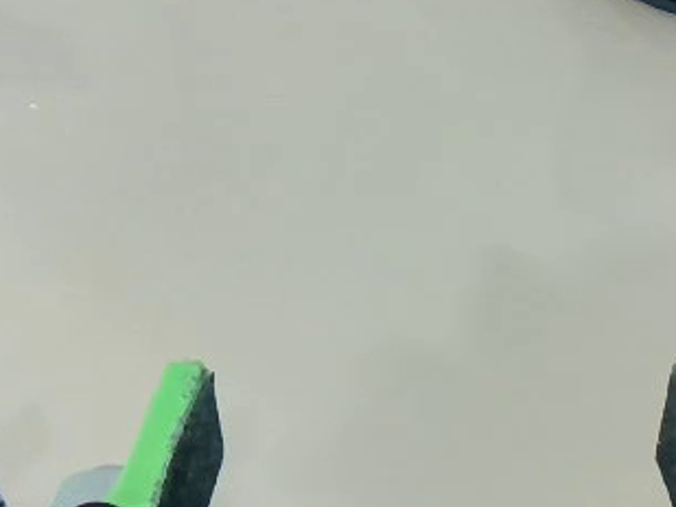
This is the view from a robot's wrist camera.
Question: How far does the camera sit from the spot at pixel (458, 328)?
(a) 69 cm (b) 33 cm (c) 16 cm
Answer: b

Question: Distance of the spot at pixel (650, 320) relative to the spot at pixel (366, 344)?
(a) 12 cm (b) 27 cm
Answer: a

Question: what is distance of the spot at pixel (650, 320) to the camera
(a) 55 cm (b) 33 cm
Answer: b

